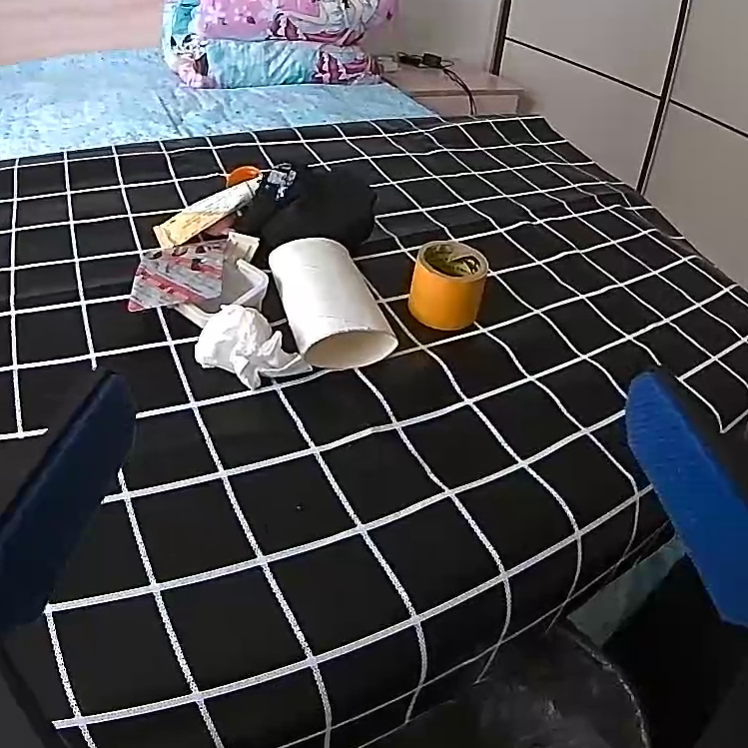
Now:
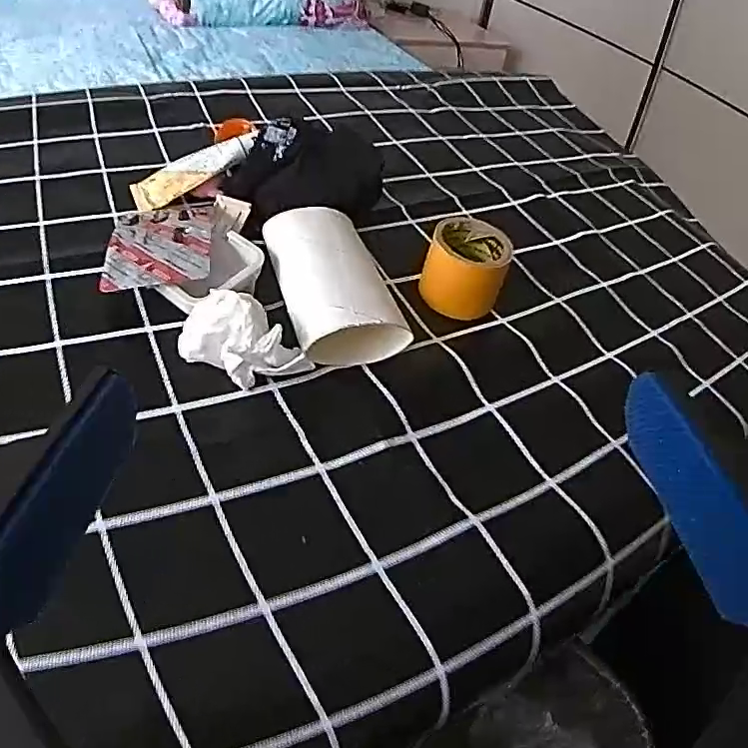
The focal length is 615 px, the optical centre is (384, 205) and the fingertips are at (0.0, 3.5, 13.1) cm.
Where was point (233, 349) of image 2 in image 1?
[240, 353]
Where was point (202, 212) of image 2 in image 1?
[217, 247]
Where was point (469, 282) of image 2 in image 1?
[450, 295]
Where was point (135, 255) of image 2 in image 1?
[158, 281]
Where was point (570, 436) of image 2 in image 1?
[545, 427]
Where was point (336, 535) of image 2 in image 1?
[327, 505]
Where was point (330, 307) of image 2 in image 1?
[323, 318]
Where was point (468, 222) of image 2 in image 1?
[451, 245]
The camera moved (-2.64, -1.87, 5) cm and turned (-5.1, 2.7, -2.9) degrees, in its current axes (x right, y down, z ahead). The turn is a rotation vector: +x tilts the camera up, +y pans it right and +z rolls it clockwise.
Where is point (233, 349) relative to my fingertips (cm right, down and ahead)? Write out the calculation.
Same point in image 1: (240, 353)
Lens distortion: small
Without the rotation = (240, 353) rotated by (5.1, -2.7, 2.9) degrees = (206, 290)
Disparity in y = 290 − 349 = -59 px
Pixels from centre = 290 − 205 = 85 px
Depth = (focal length × move down − pixels from centre × move ahead) / disparity = (615 × (-1.87) − 85 × 5) / (-59) = (-1150.05 − 425) / (-59) = -1575.05 / (-59) = 26.7 cm
Right of the camera ≈ -6.9 cm
Down from the camera ≈ 6.5 cm
Offset = (right, down, depth) − fingertips = (-6.9, 6.5, 26.7) − (0.0, 3.5, 13.1) = (-6.9, 3.0, 13.6) cm
Between the fingers? no
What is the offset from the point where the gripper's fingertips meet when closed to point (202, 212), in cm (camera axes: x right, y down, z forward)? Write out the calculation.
Same point in image 1: (217, 247)
Lens distortion: small
Without the rotation = (217, 247) rotated by (5.1, -2.7, 2.9) degrees = (185, 183)
Disparity in y = 183 − 212 = -29 px
Pixels from centre = 183 − 205 = -22 px
Depth = (focal length × move down − pixels from centre × move ahead) / disparity = (615 × (-1.87) − (-22) × 5) / (-29) = (-1150.05 − (-110)) / (-29) = -1040.05 / (-29) = 35.9 cm
Right of the camera ≈ -11.0 cm
Down from the camera ≈ 0.4 cm
Offset = (right, down, depth) − fingertips = (-11.0, 0.4, 35.9) − (0.0, 3.5, 13.1) = (-11.0, -3.1, 22.8) cm
Between the fingers? no
